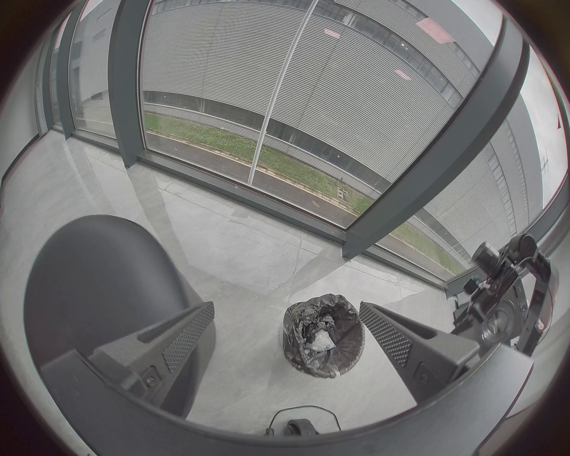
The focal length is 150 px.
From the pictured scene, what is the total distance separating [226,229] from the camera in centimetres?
69.7

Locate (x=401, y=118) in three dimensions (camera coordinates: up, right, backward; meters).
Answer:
(0.417, 0.440, -0.408)

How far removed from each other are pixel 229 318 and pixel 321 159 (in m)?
0.737

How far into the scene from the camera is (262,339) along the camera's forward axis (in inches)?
19.44

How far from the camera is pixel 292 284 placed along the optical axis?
0.660 metres

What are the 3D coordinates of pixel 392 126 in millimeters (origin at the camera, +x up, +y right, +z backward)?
(391, 412, -445)

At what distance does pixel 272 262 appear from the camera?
69.0 cm

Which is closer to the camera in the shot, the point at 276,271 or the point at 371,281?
the point at 276,271

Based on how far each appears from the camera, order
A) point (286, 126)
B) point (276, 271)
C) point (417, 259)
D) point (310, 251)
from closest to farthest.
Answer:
point (286, 126) < point (276, 271) < point (310, 251) < point (417, 259)

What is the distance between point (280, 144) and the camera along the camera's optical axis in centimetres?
61.5

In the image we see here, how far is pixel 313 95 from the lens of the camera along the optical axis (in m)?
0.440

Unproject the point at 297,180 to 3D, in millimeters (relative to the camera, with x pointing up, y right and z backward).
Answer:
(240, 64, -735)

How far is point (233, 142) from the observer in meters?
0.642

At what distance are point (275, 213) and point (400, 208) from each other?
0.598 meters

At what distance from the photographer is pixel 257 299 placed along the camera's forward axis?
1.889 ft

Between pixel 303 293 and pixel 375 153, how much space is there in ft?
2.218

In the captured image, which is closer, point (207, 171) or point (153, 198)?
point (153, 198)

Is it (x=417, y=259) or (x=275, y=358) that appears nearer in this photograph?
(x=275, y=358)

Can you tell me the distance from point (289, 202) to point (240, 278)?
478 millimetres

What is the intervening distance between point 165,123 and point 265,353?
1.166m

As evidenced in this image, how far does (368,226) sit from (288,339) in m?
0.637

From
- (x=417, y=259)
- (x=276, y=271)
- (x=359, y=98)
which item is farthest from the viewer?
(x=417, y=259)

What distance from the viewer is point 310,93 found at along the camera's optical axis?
0.437 meters
